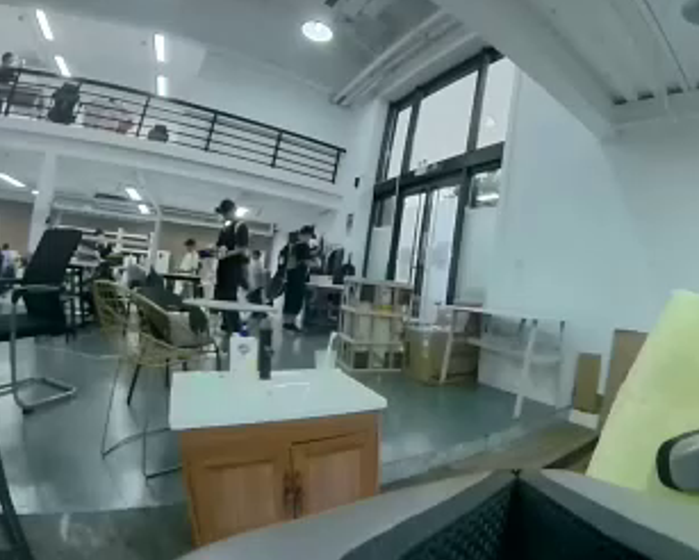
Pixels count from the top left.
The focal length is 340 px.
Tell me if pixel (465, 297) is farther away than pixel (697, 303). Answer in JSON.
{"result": true}
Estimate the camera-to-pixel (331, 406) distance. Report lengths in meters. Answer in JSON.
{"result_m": 1.01}
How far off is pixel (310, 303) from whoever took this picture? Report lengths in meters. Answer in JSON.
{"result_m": 5.08}
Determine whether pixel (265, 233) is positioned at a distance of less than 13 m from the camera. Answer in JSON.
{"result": true}
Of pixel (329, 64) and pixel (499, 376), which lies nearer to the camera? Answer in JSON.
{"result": "pixel (499, 376)"}
